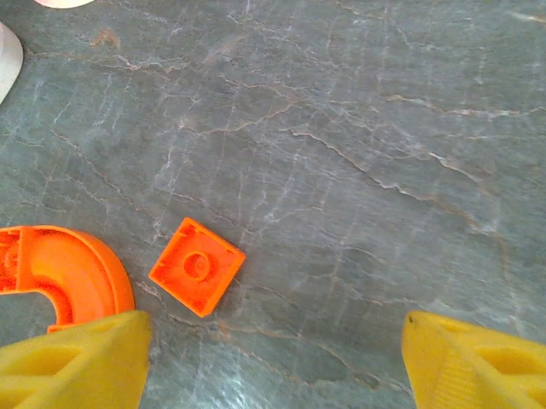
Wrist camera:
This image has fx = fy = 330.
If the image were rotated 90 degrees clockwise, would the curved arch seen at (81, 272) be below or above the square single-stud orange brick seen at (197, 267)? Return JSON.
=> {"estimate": "above"}
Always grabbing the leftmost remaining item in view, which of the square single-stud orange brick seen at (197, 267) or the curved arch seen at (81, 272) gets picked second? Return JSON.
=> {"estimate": "the square single-stud orange brick"}
